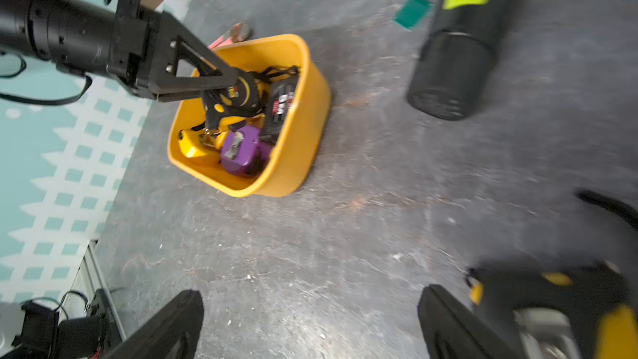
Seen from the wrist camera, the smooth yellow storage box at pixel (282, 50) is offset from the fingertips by 3.3 cm left.
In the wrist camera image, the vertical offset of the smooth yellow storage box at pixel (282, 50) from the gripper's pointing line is 7.6 cm up.
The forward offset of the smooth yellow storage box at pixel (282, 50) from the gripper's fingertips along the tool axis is 23.8 cm.
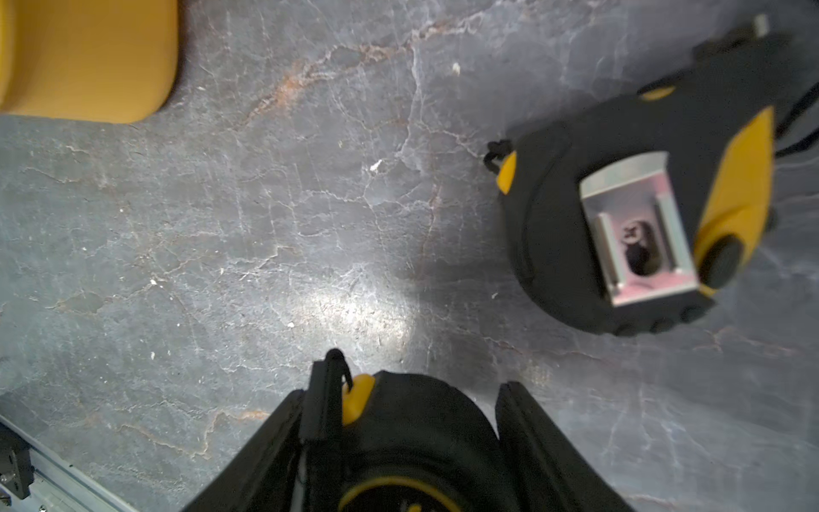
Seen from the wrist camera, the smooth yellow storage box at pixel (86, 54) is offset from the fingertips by 12.7 cm left.
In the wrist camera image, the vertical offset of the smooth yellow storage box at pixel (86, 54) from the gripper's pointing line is 10.1 cm up.
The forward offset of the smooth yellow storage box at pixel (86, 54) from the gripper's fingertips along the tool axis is 6.9 cm.
